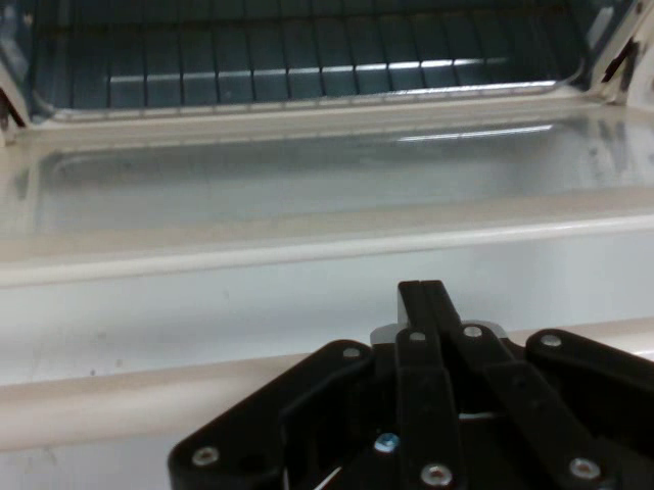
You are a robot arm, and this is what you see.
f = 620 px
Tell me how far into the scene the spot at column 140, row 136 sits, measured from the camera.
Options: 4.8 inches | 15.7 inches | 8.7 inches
15.7 inches
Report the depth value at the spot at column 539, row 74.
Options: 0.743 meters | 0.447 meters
0.447 meters
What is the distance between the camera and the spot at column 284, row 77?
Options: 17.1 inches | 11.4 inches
17.1 inches
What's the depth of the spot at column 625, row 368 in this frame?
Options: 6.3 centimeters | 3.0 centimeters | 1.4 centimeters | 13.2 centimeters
13.2 centimeters
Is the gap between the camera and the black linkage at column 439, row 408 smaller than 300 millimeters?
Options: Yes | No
Yes
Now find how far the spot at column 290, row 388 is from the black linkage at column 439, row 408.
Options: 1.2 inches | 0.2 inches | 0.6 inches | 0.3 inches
1.2 inches
